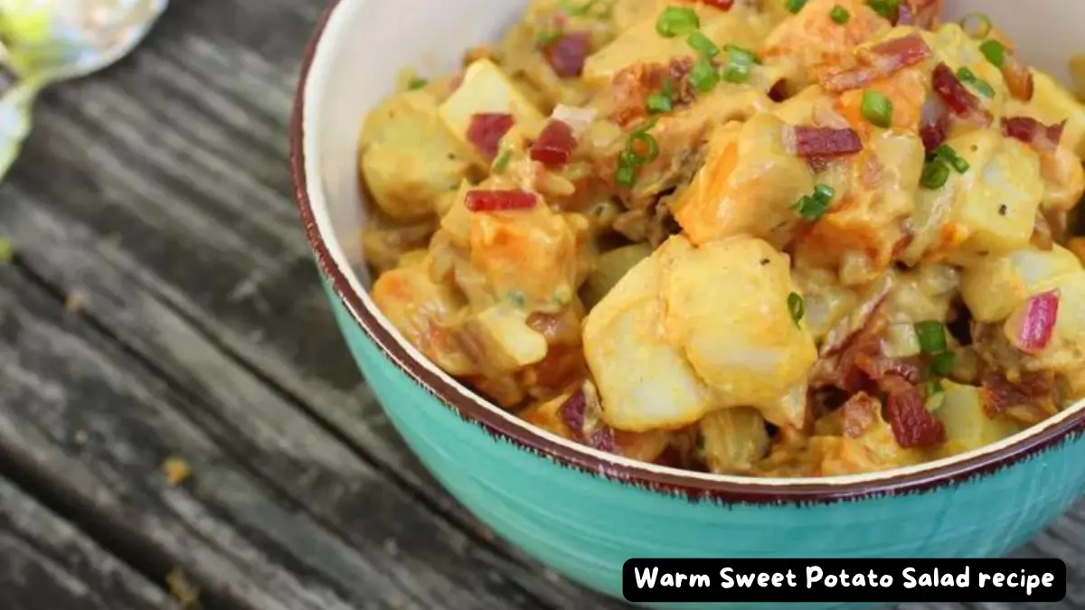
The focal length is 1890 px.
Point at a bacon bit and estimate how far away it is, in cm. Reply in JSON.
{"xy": [878, 63], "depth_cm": 30.4}
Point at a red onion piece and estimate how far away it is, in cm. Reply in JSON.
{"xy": [499, 200], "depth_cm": 30.5}
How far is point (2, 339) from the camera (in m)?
0.384
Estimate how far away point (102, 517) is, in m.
0.355
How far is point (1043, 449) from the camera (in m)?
0.271
